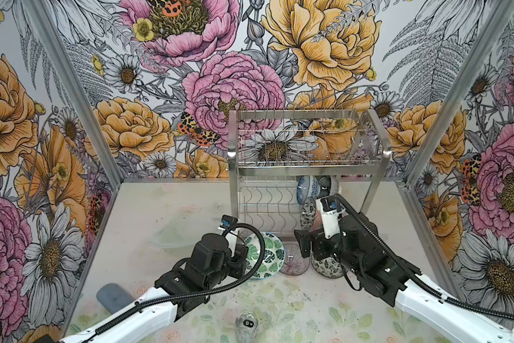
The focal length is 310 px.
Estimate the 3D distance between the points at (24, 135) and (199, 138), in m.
0.522
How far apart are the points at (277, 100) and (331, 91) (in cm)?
17.4
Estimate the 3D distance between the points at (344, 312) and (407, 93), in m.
0.721
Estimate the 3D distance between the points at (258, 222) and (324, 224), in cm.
38.7
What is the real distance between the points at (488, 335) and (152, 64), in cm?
99.9
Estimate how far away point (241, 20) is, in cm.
83.3
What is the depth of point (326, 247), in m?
0.692
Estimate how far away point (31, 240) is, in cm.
78.0
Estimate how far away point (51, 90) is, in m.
0.855
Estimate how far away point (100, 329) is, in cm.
46.6
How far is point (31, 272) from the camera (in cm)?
77.9
